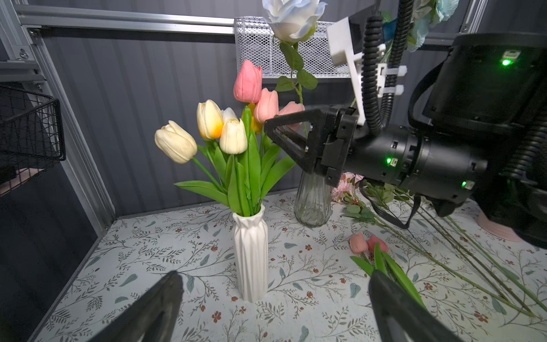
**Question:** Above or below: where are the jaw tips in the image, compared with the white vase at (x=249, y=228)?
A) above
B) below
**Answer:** B)

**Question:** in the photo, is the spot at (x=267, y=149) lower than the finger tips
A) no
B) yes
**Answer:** A)

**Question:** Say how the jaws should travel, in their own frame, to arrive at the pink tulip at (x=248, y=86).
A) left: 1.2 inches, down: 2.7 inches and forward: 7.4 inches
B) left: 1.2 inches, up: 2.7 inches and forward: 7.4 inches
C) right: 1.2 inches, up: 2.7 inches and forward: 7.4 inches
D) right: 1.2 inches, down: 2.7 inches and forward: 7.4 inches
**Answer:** B)

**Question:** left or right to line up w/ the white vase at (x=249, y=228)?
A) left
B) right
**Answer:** A)

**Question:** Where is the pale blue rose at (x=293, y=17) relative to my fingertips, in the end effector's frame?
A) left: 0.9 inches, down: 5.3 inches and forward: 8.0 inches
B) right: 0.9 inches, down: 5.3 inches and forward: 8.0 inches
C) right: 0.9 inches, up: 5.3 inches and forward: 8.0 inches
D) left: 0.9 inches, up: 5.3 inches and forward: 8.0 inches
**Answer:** C)

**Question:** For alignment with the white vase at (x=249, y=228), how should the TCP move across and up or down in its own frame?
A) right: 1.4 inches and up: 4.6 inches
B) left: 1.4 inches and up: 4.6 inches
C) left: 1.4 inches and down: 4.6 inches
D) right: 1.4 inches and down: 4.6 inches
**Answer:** C)

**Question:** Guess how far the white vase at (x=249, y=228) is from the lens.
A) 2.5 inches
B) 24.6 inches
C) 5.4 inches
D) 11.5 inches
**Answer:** D)

